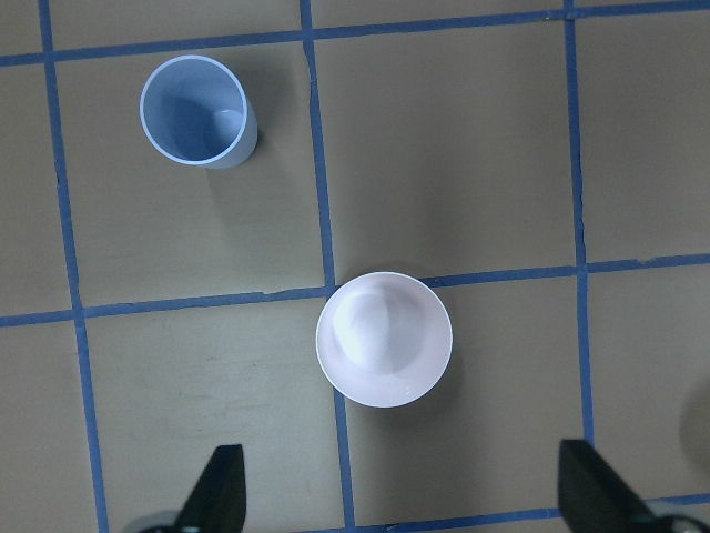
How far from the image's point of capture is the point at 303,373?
495 mm

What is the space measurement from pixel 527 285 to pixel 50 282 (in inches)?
17.88

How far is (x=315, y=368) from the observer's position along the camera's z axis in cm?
49.5

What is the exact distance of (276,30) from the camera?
47.6cm

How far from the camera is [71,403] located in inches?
19.43

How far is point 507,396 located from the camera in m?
0.498

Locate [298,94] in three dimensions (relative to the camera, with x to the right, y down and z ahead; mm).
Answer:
(-57, -159, 479)

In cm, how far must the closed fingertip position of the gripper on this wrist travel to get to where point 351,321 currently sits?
33.0

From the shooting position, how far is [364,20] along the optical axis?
475 mm

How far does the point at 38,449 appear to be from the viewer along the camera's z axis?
49.6cm

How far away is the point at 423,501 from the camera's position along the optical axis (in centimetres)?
50.4

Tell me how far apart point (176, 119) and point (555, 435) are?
458 mm

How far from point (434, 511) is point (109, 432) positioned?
1.069 feet

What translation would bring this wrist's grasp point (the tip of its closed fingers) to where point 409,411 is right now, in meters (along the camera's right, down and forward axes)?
(0.037, 0.083, 0.338)

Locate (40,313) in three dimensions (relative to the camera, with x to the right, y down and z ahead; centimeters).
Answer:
(-30.4, 4.6, 48.8)

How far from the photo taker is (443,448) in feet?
1.644

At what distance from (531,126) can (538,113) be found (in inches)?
0.51

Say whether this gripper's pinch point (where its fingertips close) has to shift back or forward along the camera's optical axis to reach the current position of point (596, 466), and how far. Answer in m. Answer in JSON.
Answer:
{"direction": "back", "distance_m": 0.033}

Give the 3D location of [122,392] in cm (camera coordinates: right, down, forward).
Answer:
(-22.8, 12.2, 49.4)

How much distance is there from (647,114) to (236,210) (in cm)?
39.7

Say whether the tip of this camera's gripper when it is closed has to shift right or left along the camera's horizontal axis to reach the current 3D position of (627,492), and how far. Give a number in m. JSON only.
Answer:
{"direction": "right", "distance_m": 0.049}

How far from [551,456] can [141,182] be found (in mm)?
475
